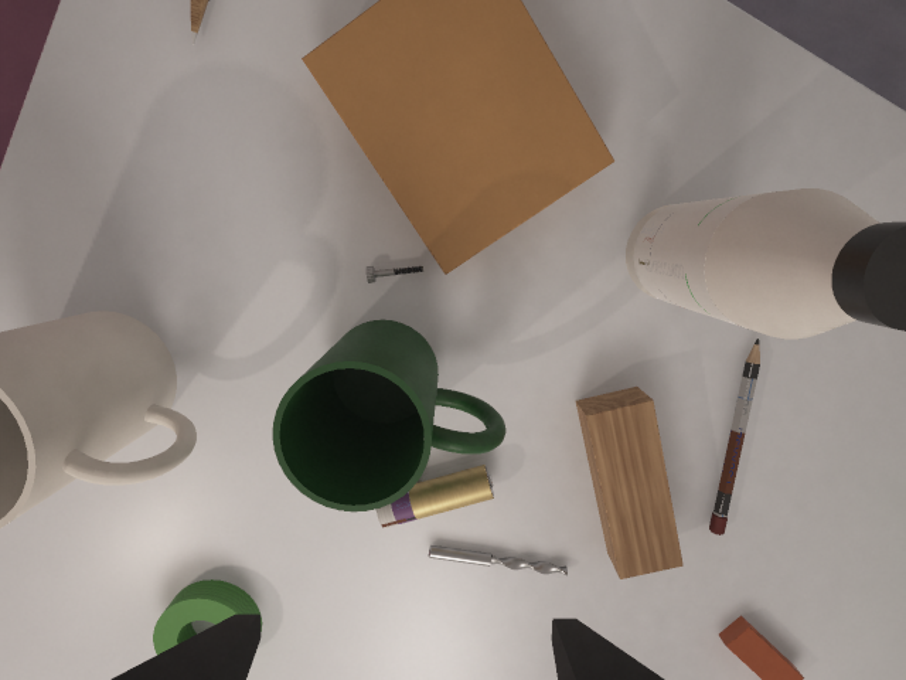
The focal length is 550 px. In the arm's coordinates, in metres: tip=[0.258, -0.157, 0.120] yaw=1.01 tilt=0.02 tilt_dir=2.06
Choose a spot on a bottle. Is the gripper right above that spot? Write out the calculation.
Bottle: at (773, 262)
Spot straight below the gripper: (429, 432)
Error right in the picture ≈ 0.117 m
Error up in the picture ≈ 0.072 m
Picture right, in the arm's axes = (cos(yaw), sin(yaw)) = (cos(1.01), sin(1.01)) = (0.532, 0.847)
Picture up, in the arm's axes = (-sin(yaw), cos(yaw)) = (-0.847, 0.532)
Move = error right × picture right + error up × picture up = 0.117 × (0.532, 0.847) + 0.072 × (-0.847, 0.532) = (0.001, 0.137) m
Target = tip + move = (0.258, -0.157) + (0.001, 0.137) = (0.259, -0.020) m
Distance to move = √(0.001² + 0.137²) = 0.137 m
Lined up (within 0.02 m)? 0.137 ≥ 0.02, so no
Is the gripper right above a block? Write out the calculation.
Block: at (630, 482)
Spot straight below the gripper: (429, 432)
Error right in the picture ≈ 0.112 m
Error up in the picture ≈ -0.060 m
Picture right, in the arm's axes = (cos(yaw), sin(yaw)) = (cos(1.01), sin(1.01)) = (0.532, 0.847)
Picture up, in the arm's axes = (-sin(yaw), cos(yaw)) = (-0.847, 0.532)
Move = error right × picture right + error up × picture up = 0.112 × (0.532, 0.847) + (-0.060) × (-0.847, 0.532) = (0.110, 0.063) m
Target = tip + move = (0.258, -0.157) + (0.110, 0.063) = (0.368, -0.094) m
Distance to move = √(0.110² + 0.063²) = 0.127 m
Lined up (within 0.02 m)? 0.127 ≥ 0.02, so no
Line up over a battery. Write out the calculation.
Battery: at (439, 496)
Spot straight below the gripper: (429, 432)
Error right in the picture ≈ 0.002 m
Error up in the picture ≈ -0.072 m
Picture right, in the arm's axes = (cos(yaw), sin(yaw)) = (cos(1.01), sin(1.01)) = (0.532, 0.847)
Picture up, in the arm's axes = (-sin(yaw), cos(yaw)) = (-0.847, 0.532)
Move = error right × picture right + error up × picture up = 0.002 × (0.532, 0.847) + (-0.072) × (-0.847, 0.532) = (0.062, -0.037) m
Target = tip + move = (0.258, -0.157) + (0.062, -0.037) = (0.320, -0.194) m
Distance to move = √(0.062² + (-0.037)²) = 0.072 m
Lined up before the move (within 0.02 m)? 0.072 ≥ 0.02, so no
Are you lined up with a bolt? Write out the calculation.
Bolt: at (390, 272)
Spot straight below the gripper: (429, 432)
Error right in the picture ≈ -0.026 m
Error up in the picture ≈ 0.059 m
Picture right, in the arm's axes = (cos(yaw), sin(yaw)) = (cos(1.01), sin(1.01)) = (0.532, 0.847)
Picture up, in the arm's axes = (-sin(yaw), cos(yaw)) = (-0.847, 0.532)
Move = error right × picture right + error up × picture up = -0.026 × (0.532, 0.847) + 0.059 × (-0.847, 0.532) = (-0.064, 0.009) m
Target = tip + move = (0.258, -0.157) + (-0.064, 0.009) = (0.194, -0.148) m
Distance to move = √((-0.064)² + 0.009²) = 0.065 m
Lined up (within 0.02 m)? 0.065 ≥ 0.02, so no
